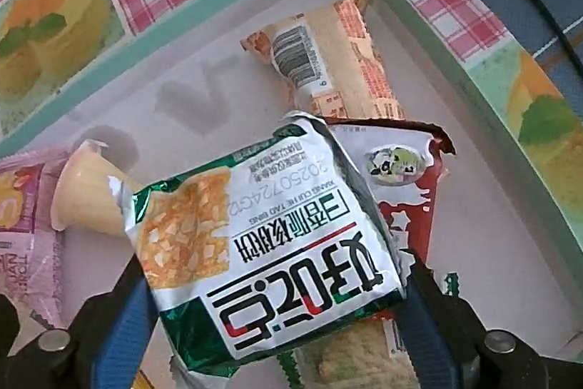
the green snack packet at <271, 257> span across (mm) ... 56
